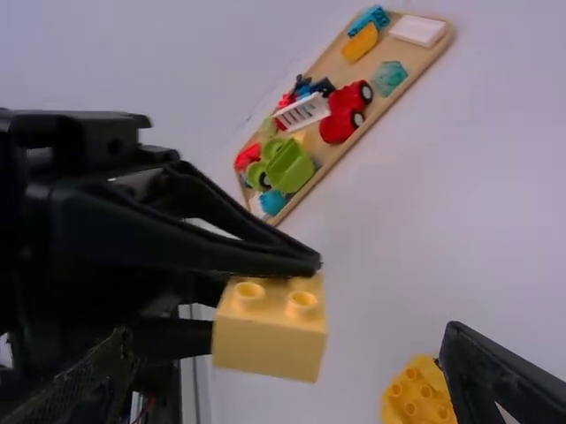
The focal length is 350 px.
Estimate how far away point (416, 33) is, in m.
0.455
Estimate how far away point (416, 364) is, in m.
0.252
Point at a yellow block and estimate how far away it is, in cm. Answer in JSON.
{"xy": [270, 339], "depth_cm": 9.8}
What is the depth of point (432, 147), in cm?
36.4
